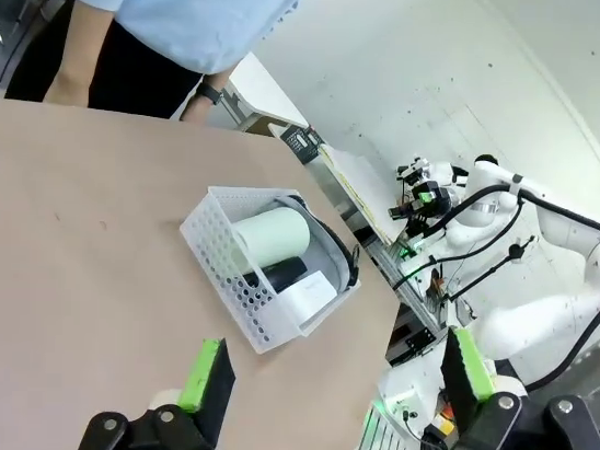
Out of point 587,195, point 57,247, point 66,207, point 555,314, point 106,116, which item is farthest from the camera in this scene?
point 587,195

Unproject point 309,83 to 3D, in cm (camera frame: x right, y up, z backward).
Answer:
(7.5, 118.8, -320.4)

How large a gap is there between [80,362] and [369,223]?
159.4 centimetres

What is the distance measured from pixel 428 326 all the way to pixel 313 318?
1.50 m

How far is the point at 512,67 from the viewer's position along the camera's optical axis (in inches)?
102.15

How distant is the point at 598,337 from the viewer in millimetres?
2627

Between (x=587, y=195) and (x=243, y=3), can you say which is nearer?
(x=243, y=3)

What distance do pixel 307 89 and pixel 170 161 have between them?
2.85m

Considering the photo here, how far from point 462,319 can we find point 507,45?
210.9 centimetres

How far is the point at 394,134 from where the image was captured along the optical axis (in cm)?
303.8

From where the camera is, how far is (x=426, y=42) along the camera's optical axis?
2813 mm

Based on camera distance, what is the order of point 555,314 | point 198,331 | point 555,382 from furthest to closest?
1. point 555,382
2. point 555,314
3. point 198,331

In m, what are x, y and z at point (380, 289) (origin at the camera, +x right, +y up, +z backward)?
(0.211, -0.170, -1.021)

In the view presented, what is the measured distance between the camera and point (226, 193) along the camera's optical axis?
1.644 ft

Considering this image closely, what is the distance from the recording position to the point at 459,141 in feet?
9.37

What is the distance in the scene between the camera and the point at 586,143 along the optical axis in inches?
96.76

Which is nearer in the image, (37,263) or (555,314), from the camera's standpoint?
(37,263)

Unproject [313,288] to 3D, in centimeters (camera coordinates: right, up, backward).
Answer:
(1.8, -8.7, -53.7)

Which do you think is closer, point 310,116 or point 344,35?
point 344,35

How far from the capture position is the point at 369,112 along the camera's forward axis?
10.109 feet

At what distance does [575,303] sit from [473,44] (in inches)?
102.98

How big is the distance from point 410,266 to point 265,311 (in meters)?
1.61

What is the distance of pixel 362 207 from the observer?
70.46 inches
